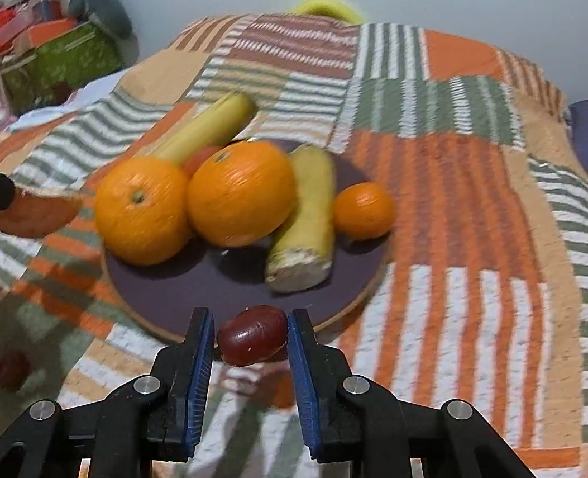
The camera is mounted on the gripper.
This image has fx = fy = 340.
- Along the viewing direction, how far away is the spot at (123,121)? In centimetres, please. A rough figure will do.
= 36
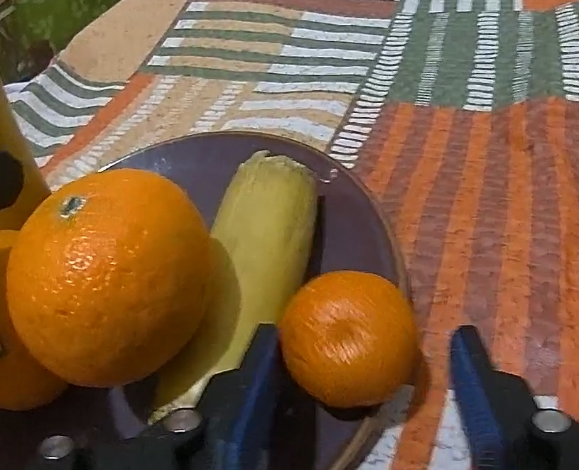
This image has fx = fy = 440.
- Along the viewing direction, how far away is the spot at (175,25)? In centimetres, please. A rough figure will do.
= 37
